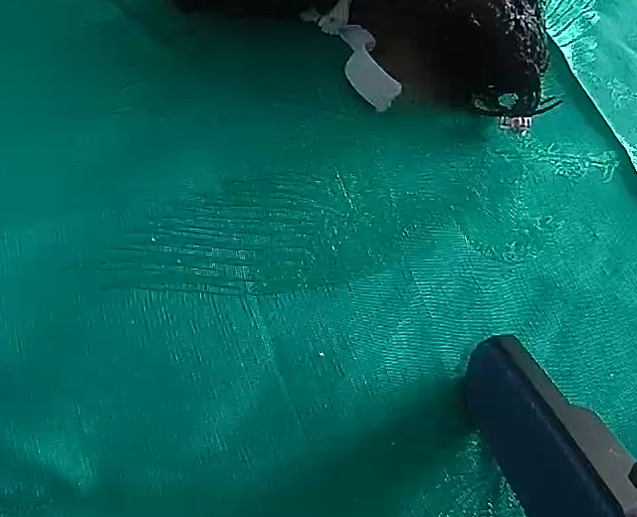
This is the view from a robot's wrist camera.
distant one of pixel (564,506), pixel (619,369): Pixel (619,369).
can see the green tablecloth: Yes.
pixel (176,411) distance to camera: 11 cm.
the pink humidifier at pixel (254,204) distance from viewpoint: Not visible.
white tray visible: No.
